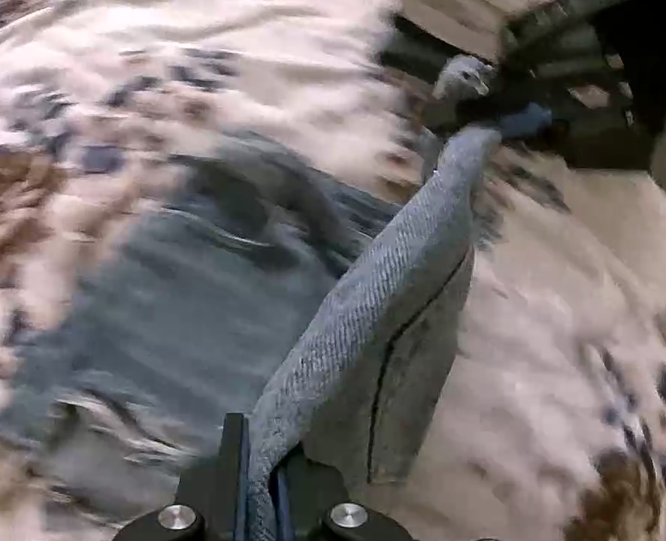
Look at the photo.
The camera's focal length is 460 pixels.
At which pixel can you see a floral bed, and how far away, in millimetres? x=25, y=57, 369 mm
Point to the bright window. no bright window visible
